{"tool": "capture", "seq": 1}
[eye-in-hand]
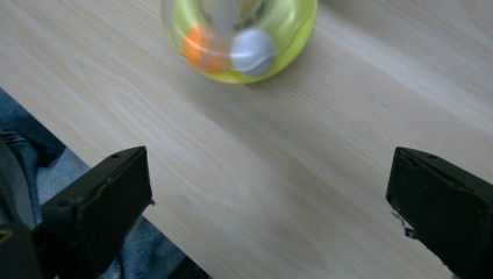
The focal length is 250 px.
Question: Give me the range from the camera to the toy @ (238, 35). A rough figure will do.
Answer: Around 13 cm.

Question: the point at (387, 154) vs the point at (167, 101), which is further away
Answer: The point at (167, 101).

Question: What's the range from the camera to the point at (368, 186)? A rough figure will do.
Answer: Around 16 cm.

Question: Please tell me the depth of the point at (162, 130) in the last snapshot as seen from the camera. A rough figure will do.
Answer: Around 20 cm.

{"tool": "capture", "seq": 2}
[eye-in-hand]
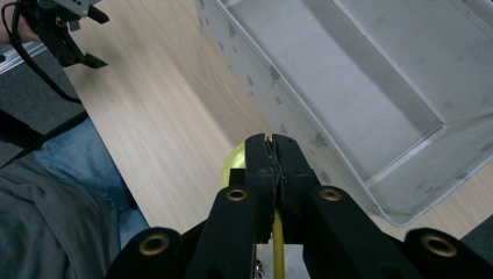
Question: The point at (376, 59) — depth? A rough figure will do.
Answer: Around 50 cm.

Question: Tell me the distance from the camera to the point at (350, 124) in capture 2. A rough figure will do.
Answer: Around 47 cm.

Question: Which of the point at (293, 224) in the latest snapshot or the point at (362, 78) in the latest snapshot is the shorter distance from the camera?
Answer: The point at (293, 224) in the latest snapshot.

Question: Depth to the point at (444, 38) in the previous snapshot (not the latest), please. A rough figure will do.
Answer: Around 16 cm.

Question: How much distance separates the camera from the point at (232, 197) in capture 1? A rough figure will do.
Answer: Around 18 cm.

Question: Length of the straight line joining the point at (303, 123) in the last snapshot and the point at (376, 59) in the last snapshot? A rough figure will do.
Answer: Around 30 cm.

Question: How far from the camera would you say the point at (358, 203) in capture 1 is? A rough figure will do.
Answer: Around 17 cm.

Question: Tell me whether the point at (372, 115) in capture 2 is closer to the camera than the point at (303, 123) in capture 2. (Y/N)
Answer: N.

